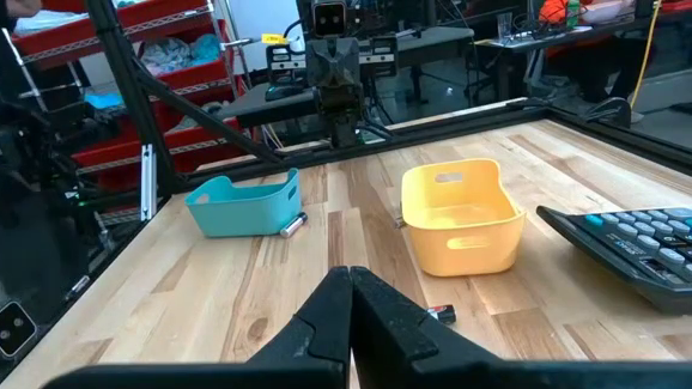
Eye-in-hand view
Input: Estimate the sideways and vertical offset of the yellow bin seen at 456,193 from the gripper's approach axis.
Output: Right 15.4 centimeters / down 7.6 centimeters
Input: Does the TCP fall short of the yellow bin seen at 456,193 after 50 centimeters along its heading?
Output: No
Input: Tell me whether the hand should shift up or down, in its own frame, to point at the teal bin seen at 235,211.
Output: Down
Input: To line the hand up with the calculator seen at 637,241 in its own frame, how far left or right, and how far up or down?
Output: Right 24.4 centimeters / down 6.8 centimeters
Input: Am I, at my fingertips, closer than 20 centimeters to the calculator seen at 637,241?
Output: No
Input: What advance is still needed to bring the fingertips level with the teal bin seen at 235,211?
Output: 38.4 centimeters
